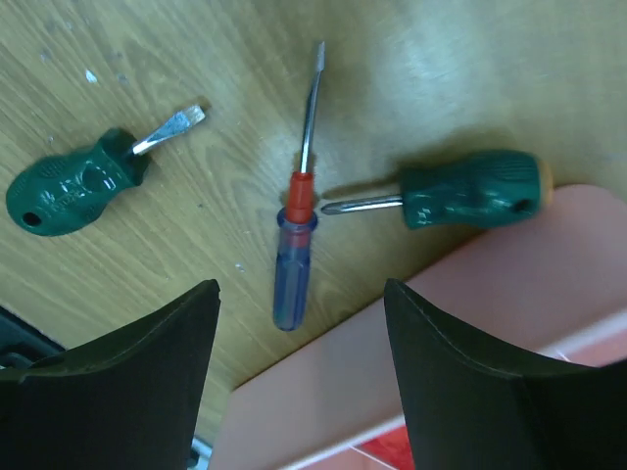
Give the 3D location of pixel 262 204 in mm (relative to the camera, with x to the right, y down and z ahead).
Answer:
(-28, -17, 197)

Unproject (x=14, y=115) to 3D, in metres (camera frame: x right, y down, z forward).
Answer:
(-0.135, -0.055, 0.170)

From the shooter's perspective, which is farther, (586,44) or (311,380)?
(311,380)

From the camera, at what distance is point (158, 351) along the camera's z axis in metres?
0.09

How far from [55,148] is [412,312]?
17.8 centimetres

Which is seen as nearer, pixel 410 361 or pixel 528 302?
pixel 410 361

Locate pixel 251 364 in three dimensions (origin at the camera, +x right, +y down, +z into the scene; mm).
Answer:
(-47, 93, 278)

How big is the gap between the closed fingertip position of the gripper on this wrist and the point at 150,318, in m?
0.06

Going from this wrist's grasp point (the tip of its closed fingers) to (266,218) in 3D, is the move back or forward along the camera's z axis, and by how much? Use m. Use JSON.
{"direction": "forward", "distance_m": 0.053}

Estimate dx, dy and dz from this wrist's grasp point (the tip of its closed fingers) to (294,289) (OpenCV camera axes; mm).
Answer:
(-6, 8, 57)

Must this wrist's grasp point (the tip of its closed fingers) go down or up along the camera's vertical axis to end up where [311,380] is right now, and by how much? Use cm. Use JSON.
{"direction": "down", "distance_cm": 6.6}

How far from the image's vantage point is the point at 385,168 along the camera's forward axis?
0.602 feet

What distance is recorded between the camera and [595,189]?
17.9 cm

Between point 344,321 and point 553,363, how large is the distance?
0.18 m

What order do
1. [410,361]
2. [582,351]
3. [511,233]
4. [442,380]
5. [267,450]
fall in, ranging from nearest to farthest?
[442,380], [410,361], [582,351], [511,233], [267,450]

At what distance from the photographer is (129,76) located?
0.524 ft

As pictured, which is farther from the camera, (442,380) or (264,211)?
(264,211)

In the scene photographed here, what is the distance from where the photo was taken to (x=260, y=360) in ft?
0.90

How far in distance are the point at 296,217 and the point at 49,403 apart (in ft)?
0.44

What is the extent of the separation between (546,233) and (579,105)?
57 millimetres

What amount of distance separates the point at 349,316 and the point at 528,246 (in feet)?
0.38

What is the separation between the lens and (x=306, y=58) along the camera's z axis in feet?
0.51

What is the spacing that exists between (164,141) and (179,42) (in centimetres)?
4.5

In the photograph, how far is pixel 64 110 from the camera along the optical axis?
168 mm

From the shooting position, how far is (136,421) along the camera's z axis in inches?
3.11

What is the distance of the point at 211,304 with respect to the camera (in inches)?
5.29

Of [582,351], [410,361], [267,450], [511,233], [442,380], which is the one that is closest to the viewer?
[442,380]
